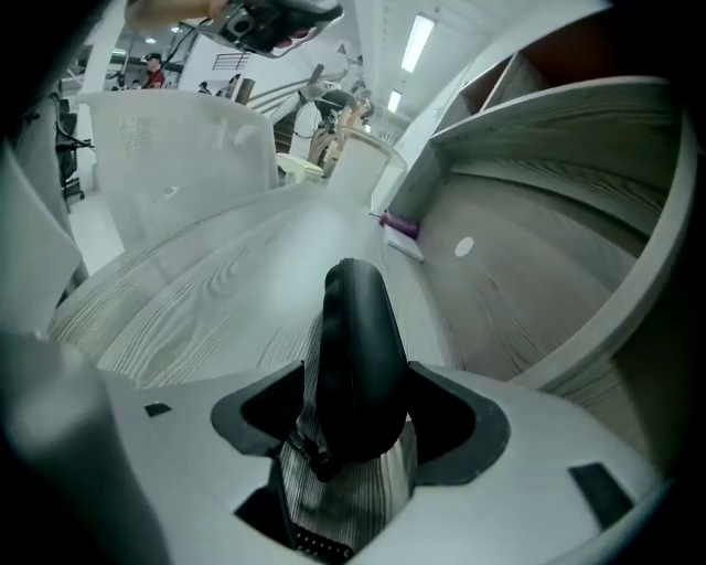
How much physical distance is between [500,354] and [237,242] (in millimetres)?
370

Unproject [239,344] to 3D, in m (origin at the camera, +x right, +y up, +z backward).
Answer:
(-0.088, -0.049, -0.110)

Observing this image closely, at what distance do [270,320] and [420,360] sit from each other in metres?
0.172

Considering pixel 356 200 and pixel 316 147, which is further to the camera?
pixel 316 147

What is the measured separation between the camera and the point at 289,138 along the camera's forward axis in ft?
4.170

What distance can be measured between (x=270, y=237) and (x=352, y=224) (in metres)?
0.248

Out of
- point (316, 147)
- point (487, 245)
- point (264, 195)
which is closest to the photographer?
point (487, 245)

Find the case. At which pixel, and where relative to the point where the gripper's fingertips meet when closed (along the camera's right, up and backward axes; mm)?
(354, 342), offset (7, 15, 6)

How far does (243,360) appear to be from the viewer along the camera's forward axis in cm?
10.4

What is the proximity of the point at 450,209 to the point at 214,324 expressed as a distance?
555mm

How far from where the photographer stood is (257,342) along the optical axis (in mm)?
119

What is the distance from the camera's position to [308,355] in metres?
0.131

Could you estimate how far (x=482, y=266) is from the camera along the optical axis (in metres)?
0.254

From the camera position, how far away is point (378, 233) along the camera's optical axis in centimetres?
47.7

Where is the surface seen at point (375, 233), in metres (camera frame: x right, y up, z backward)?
(0.060, 0.136, -0.462)

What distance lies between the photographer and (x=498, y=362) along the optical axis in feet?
0.531

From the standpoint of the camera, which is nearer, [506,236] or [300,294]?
[300,294]

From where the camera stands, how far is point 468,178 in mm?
372
